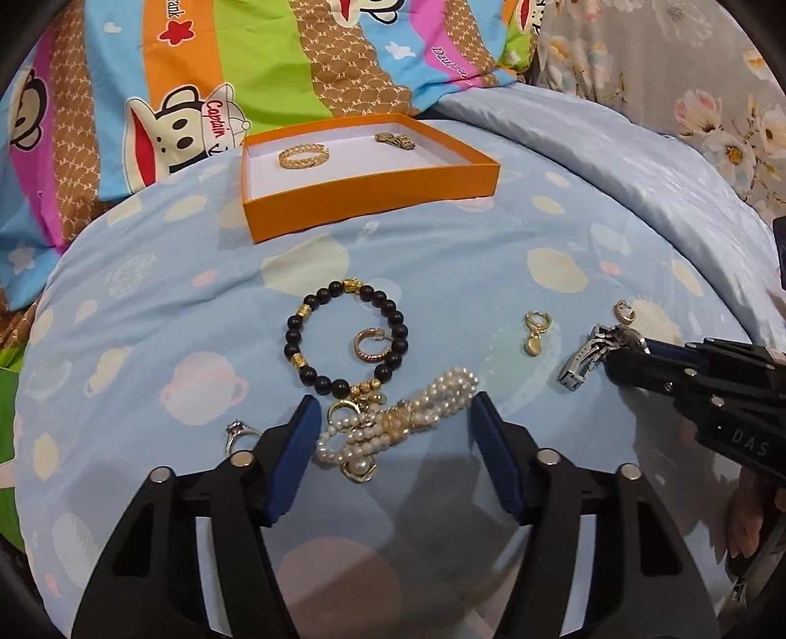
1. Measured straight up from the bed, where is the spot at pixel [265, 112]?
28 millimetres
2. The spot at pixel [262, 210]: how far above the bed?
24 millimetres
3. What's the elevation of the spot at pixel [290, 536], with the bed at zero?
0 millimetres
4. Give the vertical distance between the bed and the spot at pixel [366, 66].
83 millimetres
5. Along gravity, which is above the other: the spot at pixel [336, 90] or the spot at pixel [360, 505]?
The spot at pixel [336, 90]
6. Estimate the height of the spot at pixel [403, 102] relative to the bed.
20 millimetres
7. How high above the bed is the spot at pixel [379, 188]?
20 millimetres
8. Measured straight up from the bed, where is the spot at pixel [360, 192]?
20 millimetres
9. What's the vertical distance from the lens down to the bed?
119 millimetres
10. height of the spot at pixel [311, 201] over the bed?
21 millimetres
